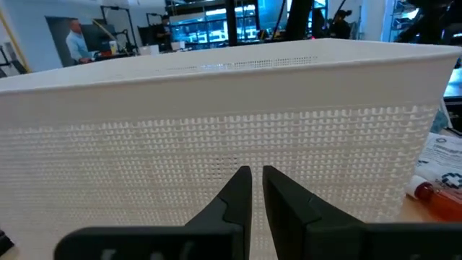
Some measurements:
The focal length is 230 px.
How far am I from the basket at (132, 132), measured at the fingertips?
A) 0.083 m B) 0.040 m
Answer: A)
